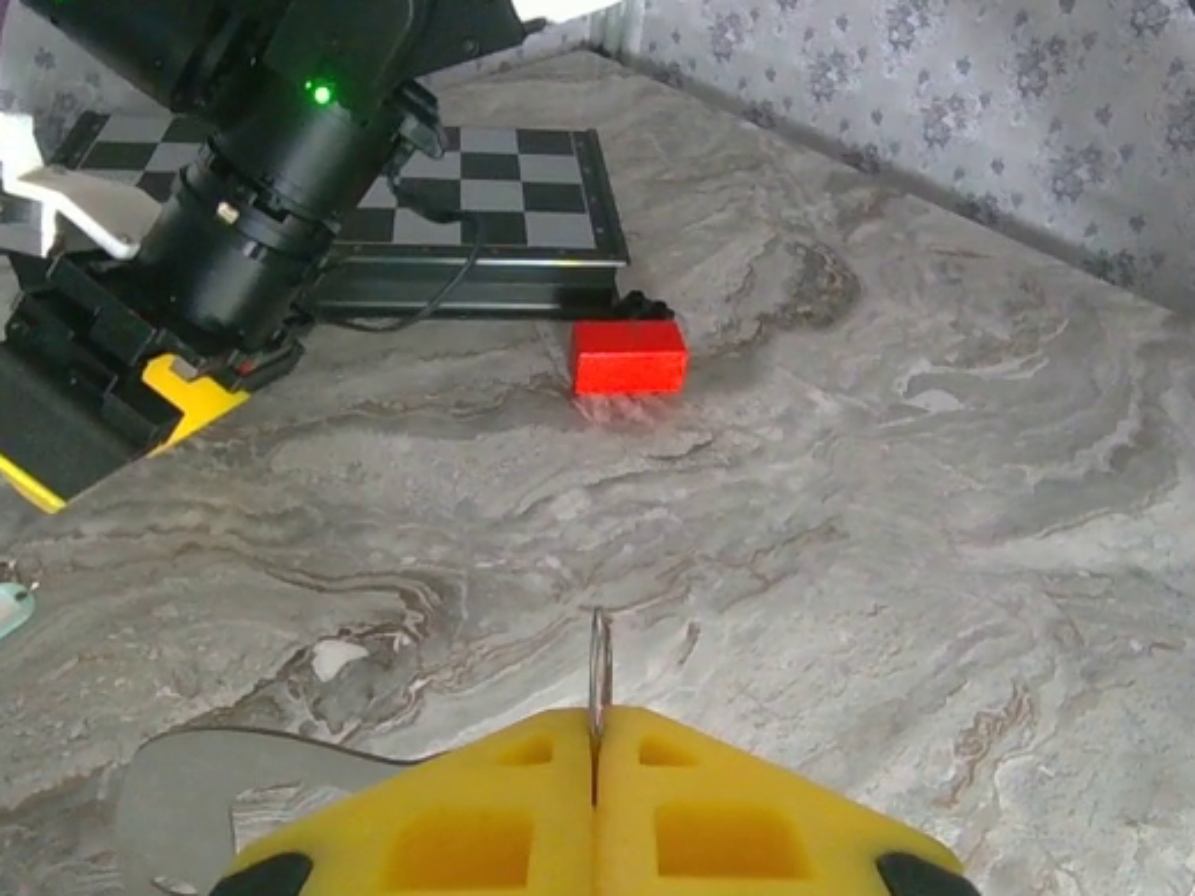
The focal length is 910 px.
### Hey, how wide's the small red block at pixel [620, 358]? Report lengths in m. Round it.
About 0.04 m.

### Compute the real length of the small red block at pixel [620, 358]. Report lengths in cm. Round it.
around 6 cm

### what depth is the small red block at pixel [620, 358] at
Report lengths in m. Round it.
Around 0.49 m.

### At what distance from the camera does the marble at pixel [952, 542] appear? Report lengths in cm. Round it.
Estimated at 44 cm.

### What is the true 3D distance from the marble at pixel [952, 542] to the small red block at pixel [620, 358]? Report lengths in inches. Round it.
Looks like 8 in.

